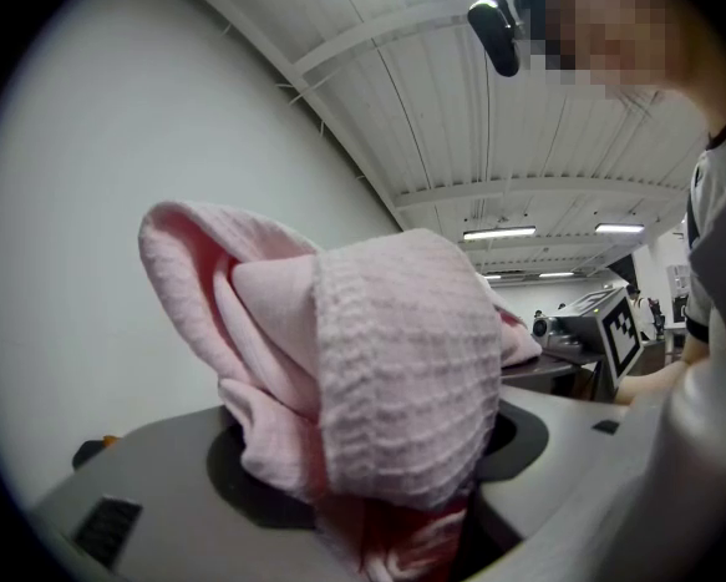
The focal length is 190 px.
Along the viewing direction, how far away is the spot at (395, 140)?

Around 5.0 ft

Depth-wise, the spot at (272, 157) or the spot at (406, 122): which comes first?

The spot at (272, 157)

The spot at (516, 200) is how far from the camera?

Around 6.5 ft

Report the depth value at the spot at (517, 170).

Around 5.0 ft

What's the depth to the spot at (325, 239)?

Around 4.5 ft

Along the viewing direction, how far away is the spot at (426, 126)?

Around 4.3 ft

